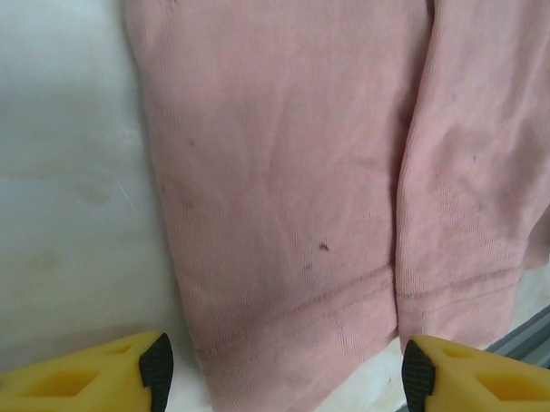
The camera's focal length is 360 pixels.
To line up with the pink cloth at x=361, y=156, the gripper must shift right.
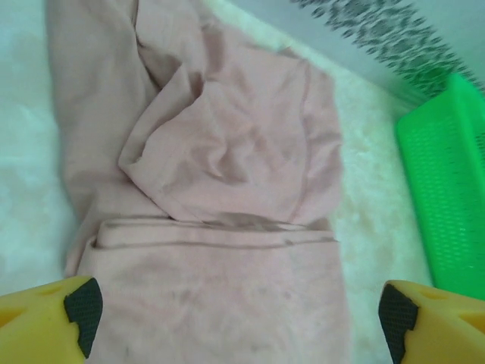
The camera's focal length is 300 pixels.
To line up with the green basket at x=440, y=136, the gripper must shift right.
